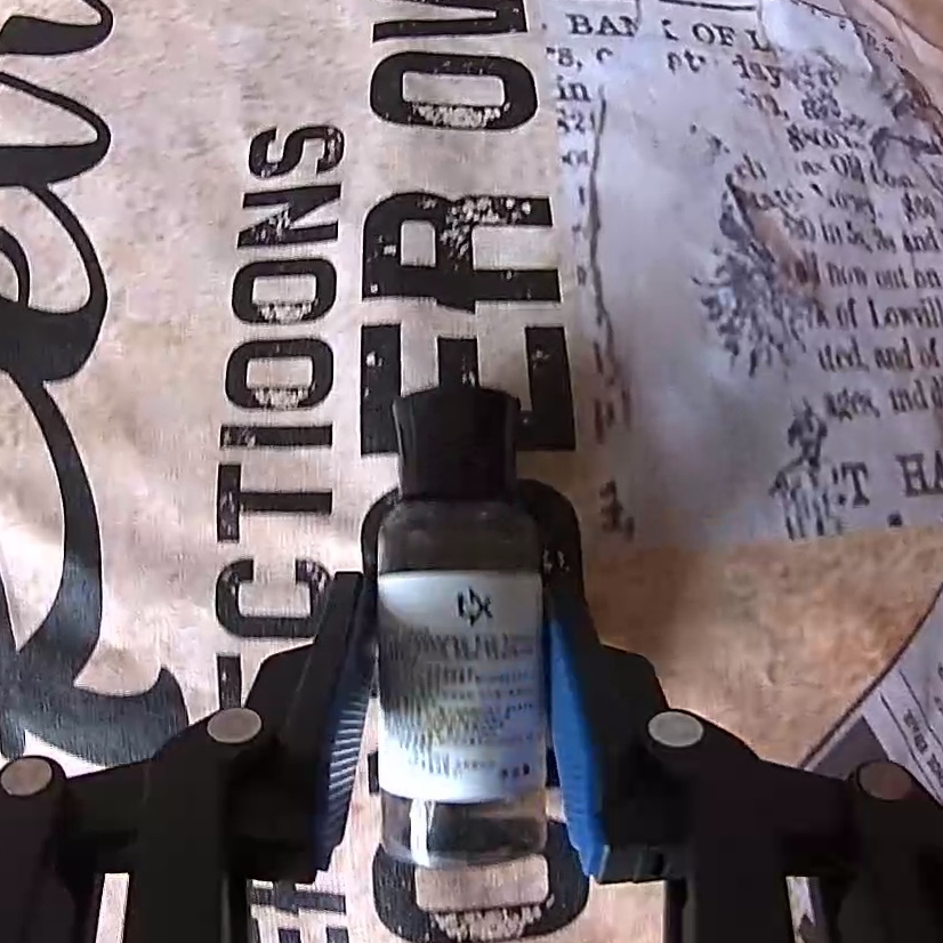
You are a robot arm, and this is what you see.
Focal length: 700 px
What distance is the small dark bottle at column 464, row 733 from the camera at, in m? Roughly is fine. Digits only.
0.10

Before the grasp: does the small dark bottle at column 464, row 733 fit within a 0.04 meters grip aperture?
yes

